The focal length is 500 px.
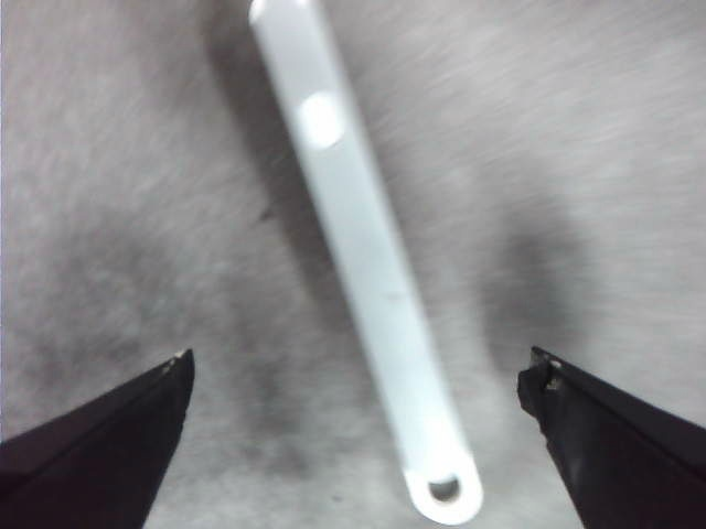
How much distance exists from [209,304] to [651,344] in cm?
14.2

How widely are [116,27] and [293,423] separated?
0.461ft

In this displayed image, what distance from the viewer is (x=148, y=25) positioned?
16.5 centimetres

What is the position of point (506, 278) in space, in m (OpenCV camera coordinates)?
(0.047, 0.004, 0.163)

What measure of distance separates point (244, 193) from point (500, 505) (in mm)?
126

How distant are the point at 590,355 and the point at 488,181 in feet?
0.214

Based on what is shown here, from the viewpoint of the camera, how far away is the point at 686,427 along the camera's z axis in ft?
0.294

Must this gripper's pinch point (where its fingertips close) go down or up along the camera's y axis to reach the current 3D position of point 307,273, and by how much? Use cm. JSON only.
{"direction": "up", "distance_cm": 2.4}

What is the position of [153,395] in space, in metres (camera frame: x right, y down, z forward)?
(-0.045, 0.028, 0.109)

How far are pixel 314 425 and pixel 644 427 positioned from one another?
9.4 centimetres

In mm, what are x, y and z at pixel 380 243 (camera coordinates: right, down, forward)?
(6, -7, 161)

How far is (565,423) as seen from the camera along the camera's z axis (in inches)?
4.44

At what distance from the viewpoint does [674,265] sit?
167 millimetres

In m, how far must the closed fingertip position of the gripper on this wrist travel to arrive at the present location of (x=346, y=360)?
0.025

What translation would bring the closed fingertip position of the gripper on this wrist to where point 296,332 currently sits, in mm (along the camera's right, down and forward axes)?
(-20, -6, 24)

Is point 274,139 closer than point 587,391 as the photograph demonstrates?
No

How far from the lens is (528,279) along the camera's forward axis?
16.3cm

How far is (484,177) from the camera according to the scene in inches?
6.53

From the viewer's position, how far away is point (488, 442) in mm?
157

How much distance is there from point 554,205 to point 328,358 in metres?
0.089

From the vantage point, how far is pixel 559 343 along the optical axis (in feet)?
0.530

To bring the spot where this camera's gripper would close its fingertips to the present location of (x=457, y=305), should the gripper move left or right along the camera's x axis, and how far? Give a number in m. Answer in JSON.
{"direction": "right", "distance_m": 0.031}

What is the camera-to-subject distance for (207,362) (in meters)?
0.154

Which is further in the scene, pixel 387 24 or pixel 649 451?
pixel 387 24

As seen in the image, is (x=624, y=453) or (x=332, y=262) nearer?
(x=624, y=453)
